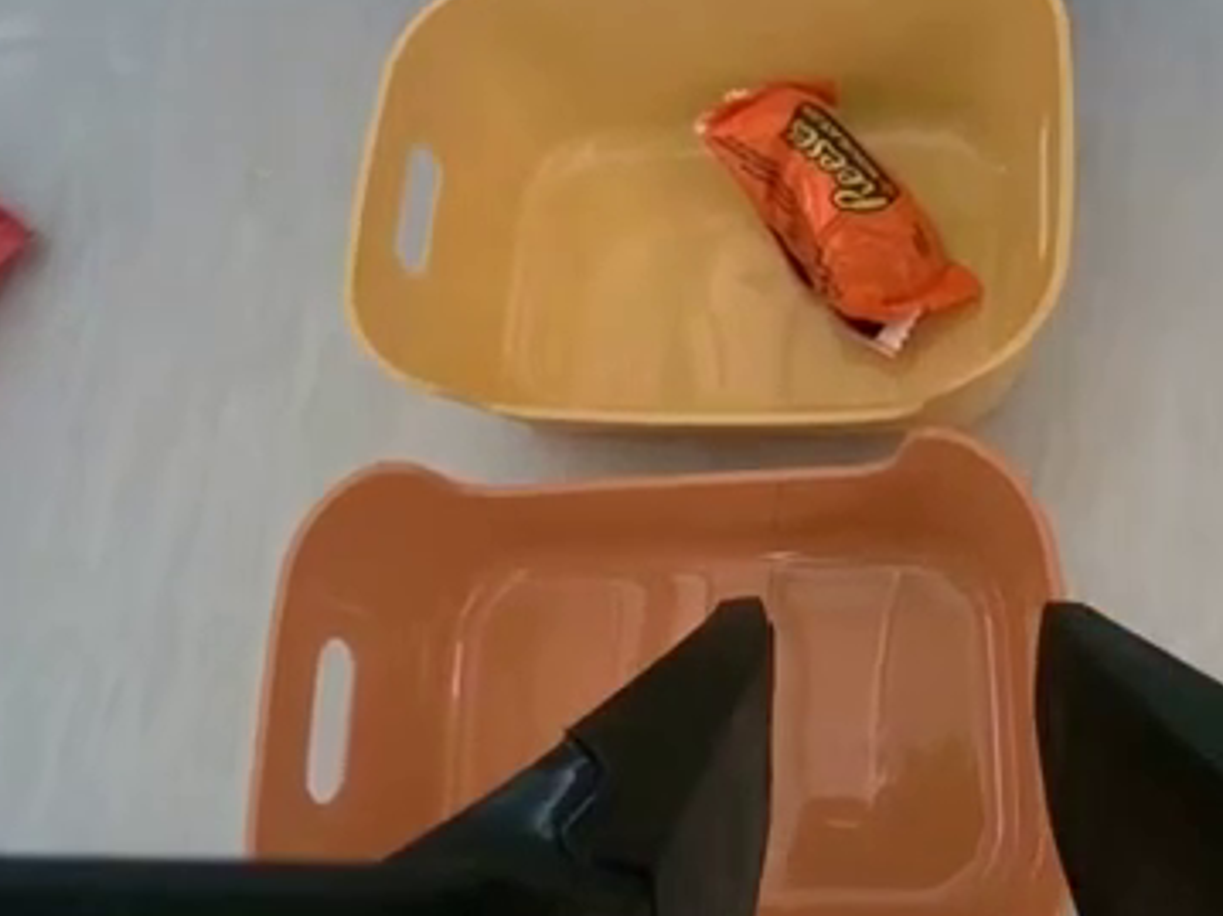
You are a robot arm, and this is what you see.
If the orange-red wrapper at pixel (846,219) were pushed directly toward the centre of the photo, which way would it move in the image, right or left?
left

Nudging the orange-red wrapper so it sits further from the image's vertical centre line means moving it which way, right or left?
right

